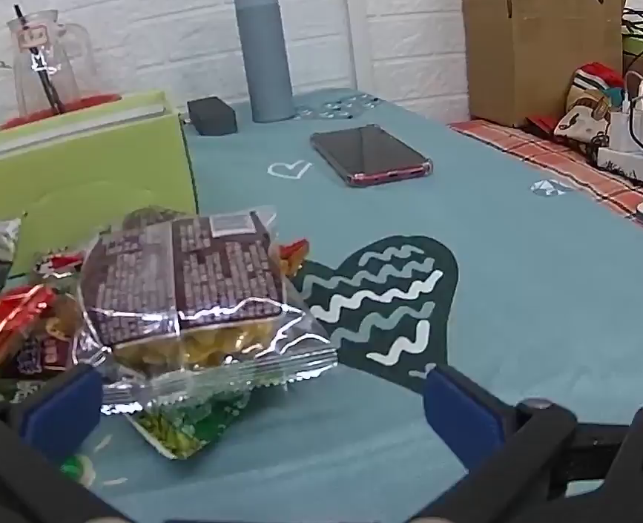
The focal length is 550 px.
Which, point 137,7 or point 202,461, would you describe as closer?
point 202,461

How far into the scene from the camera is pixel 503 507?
64mm

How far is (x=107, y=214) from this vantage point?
1.249 ft

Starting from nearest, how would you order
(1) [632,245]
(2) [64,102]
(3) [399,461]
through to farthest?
(3) [399,461]
(1) [632,245]
(2) [64,102]

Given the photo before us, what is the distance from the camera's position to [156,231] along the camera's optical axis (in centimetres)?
25.4

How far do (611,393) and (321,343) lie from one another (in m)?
0.130

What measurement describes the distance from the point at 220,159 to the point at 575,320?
426 mm

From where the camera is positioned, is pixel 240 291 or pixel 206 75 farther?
pixel 206 75

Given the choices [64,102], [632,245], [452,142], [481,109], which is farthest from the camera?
[481,109]

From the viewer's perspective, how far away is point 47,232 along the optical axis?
0.371 metres

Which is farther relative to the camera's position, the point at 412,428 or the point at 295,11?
the point at 295,11

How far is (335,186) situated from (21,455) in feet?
1.359

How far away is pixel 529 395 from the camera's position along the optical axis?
223mm

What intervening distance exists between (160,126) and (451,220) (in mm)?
216

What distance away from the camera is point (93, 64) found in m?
0.705

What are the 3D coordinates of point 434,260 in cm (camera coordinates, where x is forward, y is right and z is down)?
(33.6, 7.0, 0.0)

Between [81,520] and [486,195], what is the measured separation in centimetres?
40.1

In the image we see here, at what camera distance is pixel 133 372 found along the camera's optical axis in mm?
205

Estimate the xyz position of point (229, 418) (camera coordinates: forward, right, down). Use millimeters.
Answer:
(219, -37, 65)

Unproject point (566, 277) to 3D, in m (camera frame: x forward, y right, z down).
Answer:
(0.301, 0.144, 0.010)

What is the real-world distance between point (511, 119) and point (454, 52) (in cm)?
17.8

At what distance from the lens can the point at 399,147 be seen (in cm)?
52.2

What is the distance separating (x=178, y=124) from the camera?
0.373 m
